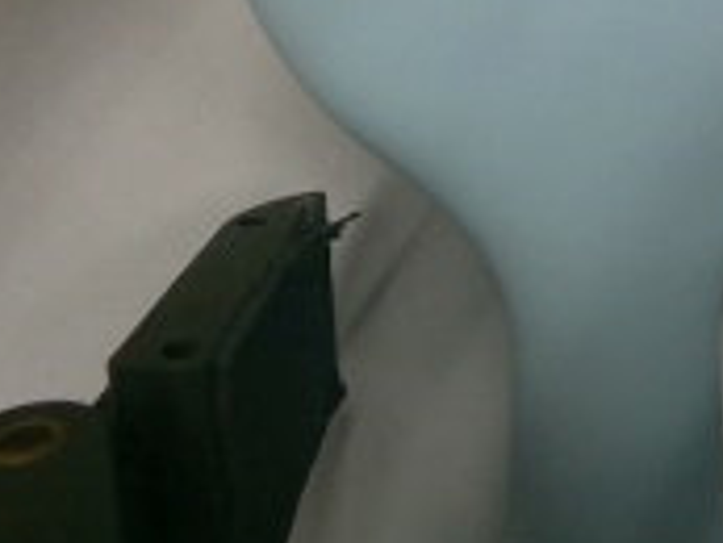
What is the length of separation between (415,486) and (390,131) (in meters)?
0.057

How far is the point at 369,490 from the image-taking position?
118 millimetres

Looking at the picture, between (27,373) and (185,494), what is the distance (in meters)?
0.063

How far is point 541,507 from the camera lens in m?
0.080

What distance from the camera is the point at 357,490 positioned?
0.389ft

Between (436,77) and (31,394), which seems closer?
(436,77)

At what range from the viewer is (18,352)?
0.410 ft

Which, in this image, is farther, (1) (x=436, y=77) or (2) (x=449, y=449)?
(2) (x=449, y=449)

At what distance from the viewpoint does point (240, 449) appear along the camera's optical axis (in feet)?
0.230

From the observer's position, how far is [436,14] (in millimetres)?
71

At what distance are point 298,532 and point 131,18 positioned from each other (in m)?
0.070

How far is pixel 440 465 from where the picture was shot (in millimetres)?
117

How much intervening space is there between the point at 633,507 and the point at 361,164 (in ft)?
0.195

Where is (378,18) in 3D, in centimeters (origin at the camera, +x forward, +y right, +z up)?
(7.3, 0.1, 2.0)

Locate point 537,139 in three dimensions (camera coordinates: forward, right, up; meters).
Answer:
(0.072, 0.014, 0.011)

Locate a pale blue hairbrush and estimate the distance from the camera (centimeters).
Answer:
(616,85), 6.9 centimeters

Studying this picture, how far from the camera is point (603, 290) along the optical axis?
0.240 ft
